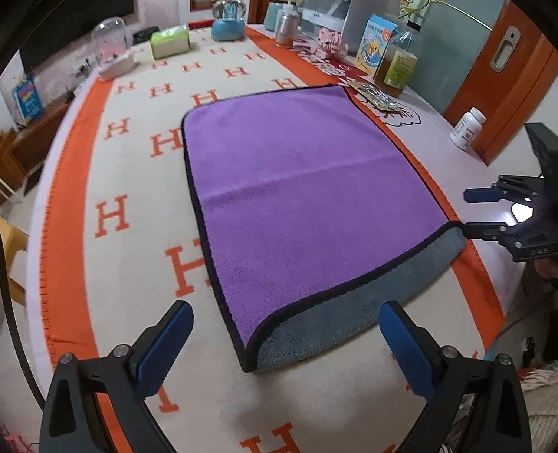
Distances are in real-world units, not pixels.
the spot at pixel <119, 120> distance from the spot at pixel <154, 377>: 38.0 centimeters.
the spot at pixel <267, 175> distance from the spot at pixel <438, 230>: 19.9 centimeters.
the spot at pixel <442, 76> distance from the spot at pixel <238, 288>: 84.2 centimeters.
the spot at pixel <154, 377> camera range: 6.3 centimeters.
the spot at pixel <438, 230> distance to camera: 21.0 centimeters.
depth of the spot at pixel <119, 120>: 27.5 centimeters.
